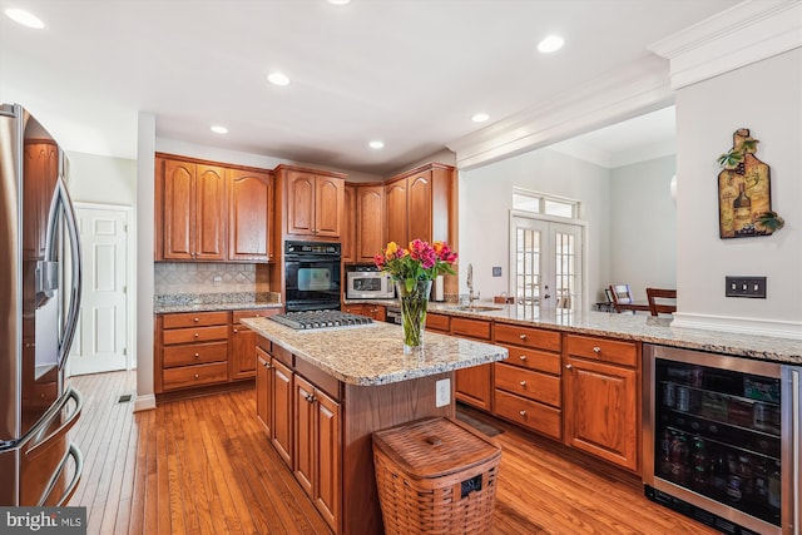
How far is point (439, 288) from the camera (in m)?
4.422
